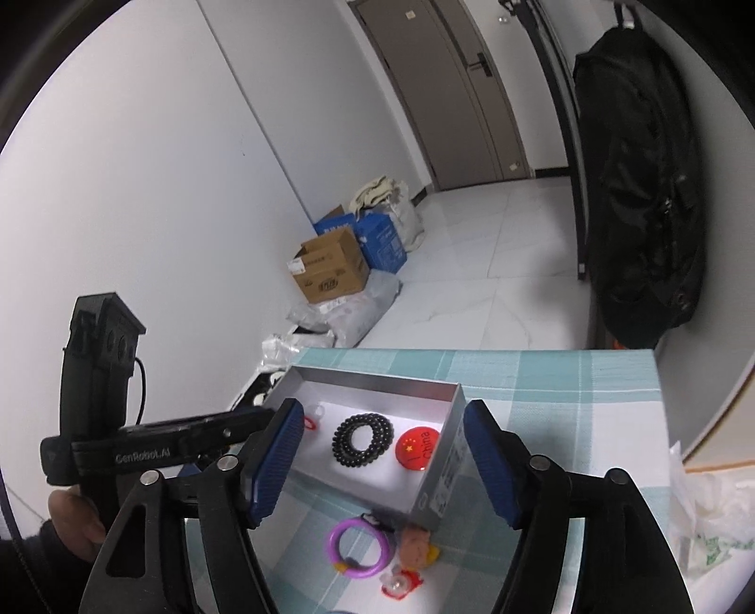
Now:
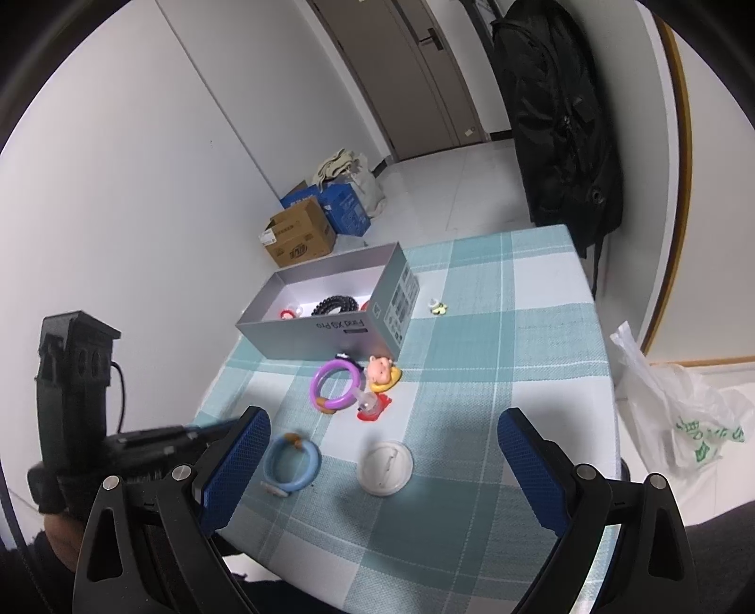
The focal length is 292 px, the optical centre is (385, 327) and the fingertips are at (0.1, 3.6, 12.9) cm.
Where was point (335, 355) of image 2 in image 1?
[361, 514]
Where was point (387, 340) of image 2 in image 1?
[429, 519]
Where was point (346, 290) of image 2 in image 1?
[380, 408]
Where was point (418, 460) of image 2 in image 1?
out of view
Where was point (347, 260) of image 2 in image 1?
[387, 382]
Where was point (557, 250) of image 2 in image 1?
[645, 395]
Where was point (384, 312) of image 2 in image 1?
[431, 495]
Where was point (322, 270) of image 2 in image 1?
[354, 382]
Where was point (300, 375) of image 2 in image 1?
[316, 509]
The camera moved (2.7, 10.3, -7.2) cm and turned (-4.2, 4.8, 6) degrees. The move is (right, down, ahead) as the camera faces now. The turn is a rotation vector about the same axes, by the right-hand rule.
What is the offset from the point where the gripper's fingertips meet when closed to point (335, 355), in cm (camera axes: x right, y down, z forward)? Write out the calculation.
Match in image 1: (361, 514)
Lens distortion: too large to triangulate
Estimated depth ≈ 28.1 cm
Right of the camera = (x - centre x) · depth / focal length = (335 - 385) · 28.1 / 292 = -4.8 cm
Down from the camera = (y - centre y) · depth / focal length = (355 - 327) · 28.1 / 292 = 2.7 cm
From the fingertips = (right, down, depth) - fingertips = (-4.8, 2.7, 28.1) - (0.1, 3.6, 12.9) = (-4.9, -0.9, 15.2) cm
Would the fingertips close on that exact spot? no
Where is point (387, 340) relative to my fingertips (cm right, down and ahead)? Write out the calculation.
Match in image 1: (429, 519)
Lens distortion: too large to triangulate
Estimated depth ≈ 24.3 cm
Right of the camera = (x - centre x) · depth / focal length = (387 - 385) · 24.3 / 292 = 0.2 cm
Down from the camera = (y - centre y) · depth / focal length = (340 - 327) · 24.3 / 292 = 1.1 cm
From the fingertips = (right, down, depth) - fingertips = (0.2, 1.1, 24.3) - (0.1, 3.6, 12.9) = (0.1, -2.5, 11.4) cm
Would the fingertips close on that exact spot? no
